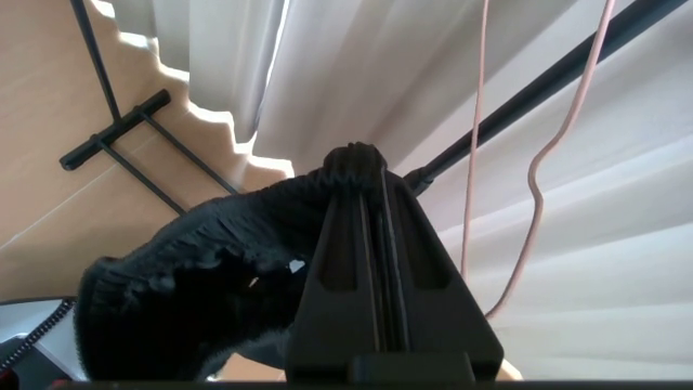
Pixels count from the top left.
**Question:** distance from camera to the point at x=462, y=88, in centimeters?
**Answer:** Depth: 61.9 centimeters.

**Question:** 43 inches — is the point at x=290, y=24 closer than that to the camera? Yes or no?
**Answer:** Yes

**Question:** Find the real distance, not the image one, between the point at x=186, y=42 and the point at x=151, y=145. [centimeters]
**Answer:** Estimated: 36.0 centimeters.

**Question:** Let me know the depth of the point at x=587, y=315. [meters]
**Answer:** The depth is 0.871 meters.

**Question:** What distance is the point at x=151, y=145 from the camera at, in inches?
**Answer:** That's 46.9 inches.

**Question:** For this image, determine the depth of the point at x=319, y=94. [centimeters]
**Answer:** Roughly 92.8 centimeters.

